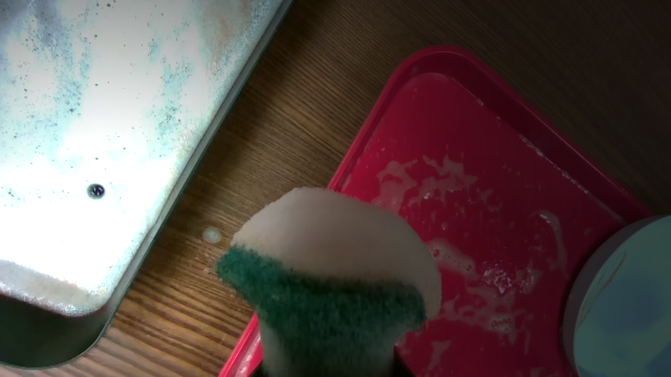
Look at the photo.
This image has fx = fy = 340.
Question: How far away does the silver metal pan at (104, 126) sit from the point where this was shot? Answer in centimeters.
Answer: 18.0 cm

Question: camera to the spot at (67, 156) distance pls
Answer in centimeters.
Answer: 17.7 cm

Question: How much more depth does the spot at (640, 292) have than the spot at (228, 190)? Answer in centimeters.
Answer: 10.7 cm

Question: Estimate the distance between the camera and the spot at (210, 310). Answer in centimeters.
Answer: 21.2 cm

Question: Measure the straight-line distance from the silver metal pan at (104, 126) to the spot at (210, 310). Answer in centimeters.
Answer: 12.3 cm

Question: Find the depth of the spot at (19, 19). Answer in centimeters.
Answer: 16.5 cm

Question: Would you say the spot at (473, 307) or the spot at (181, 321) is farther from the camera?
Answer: The spot at (473, 307)

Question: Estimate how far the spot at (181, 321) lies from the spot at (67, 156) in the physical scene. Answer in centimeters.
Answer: 11.3 cm

